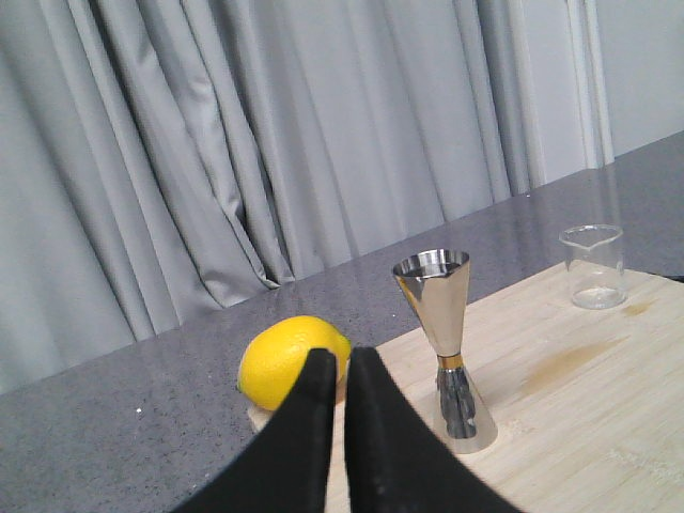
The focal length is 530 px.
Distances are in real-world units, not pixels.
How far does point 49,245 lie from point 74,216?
0.045 metres

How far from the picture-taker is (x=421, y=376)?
0.416m

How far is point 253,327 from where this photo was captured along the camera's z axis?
0.647 m

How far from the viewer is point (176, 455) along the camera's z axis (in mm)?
418

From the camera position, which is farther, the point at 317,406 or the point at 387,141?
the point at 387,141

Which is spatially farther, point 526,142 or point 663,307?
point 526,142

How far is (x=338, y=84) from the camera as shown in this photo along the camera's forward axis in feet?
2.704

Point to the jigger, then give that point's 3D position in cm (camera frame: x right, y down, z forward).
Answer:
[447,342], at (6.2, 6.4, 31.1)

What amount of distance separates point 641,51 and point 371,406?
4.017 feet

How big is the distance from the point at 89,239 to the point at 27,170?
108 millimetres

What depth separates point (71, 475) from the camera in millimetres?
428

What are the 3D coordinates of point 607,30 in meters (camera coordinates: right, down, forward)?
(0.511, -0.394, 1.027)

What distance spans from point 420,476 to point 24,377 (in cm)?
71.0

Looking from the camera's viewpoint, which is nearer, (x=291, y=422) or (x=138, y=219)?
(x=291, y=422)

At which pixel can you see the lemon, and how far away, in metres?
(286, 358), 0.382 metres

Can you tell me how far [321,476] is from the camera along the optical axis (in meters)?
0.069

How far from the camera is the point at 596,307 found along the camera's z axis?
0.459 meters

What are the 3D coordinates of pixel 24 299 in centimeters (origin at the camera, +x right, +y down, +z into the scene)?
(-37.8, 7.7, 63.1)

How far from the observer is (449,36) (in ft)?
2.857
